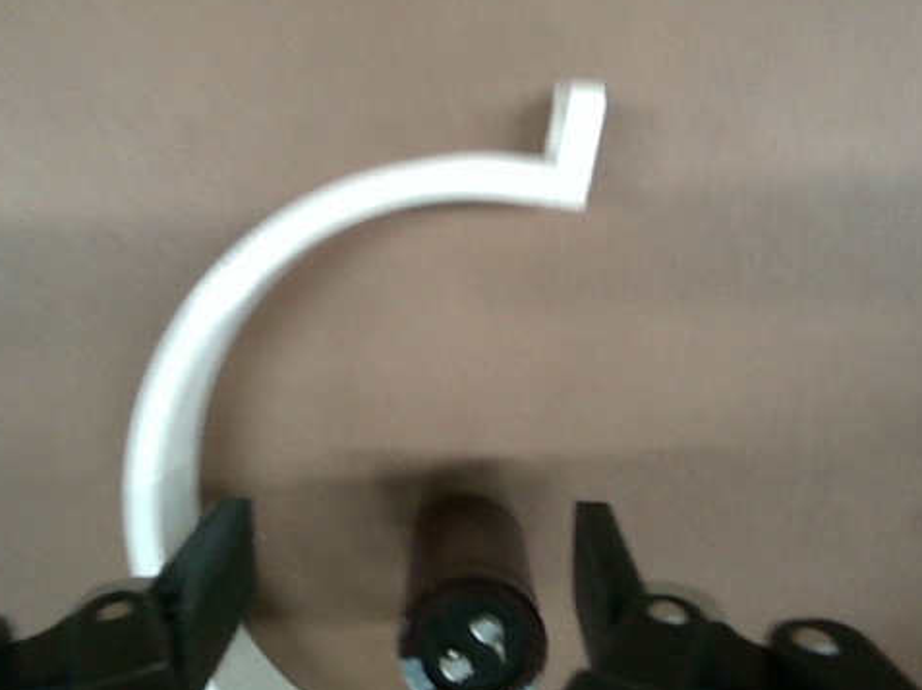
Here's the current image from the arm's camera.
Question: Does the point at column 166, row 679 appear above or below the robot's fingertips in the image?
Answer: below

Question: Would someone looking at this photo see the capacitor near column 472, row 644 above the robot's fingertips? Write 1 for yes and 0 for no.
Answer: 0

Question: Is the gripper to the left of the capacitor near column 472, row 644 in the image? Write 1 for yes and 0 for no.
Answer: 1

